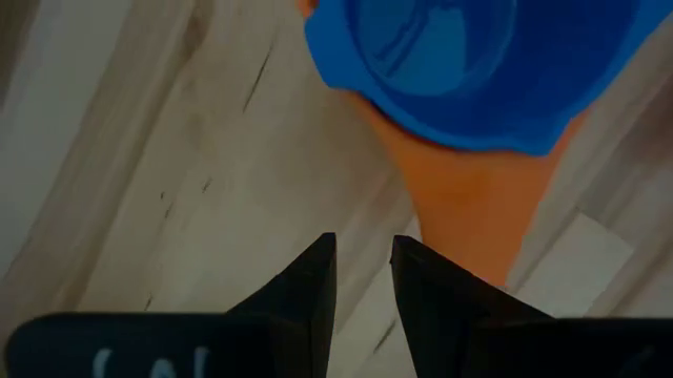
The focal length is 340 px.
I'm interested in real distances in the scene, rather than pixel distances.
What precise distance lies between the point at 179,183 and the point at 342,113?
0.073 metres

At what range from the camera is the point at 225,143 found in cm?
13.8

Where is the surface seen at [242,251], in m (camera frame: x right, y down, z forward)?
(-0.043, 0.026, 0.150)

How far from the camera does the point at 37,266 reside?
0.469 feet

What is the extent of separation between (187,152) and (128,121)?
0.025m

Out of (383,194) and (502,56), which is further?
(383,194)

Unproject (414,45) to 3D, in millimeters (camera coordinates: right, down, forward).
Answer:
(30, -57, 133)

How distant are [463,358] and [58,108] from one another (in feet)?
0.519

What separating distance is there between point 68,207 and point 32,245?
0.024 meters

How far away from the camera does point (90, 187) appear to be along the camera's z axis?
0.137 m

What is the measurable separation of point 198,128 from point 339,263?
0.274 feet

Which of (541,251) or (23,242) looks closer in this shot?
(23,242)

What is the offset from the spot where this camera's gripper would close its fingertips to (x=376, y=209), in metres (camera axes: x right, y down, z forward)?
(0.007, -0.011, 0.042)

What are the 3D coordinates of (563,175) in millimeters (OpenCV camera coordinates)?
(104, -7, 157)

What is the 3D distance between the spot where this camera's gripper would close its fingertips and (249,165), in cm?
6.4

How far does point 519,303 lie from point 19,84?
175mm

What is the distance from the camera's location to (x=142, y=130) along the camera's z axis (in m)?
0.133

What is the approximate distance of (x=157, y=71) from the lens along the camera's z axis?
12.8 cm

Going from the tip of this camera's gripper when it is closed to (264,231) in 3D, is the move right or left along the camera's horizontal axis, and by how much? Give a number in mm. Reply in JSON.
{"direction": "left", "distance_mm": 43}

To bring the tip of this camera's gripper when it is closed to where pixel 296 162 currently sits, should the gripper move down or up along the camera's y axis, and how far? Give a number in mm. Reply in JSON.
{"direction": "up", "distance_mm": 31}

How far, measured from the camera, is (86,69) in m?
0.126

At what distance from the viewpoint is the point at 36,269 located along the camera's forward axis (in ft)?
0.470

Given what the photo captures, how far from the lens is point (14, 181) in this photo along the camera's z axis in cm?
13.3

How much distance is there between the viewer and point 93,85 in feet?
0.417
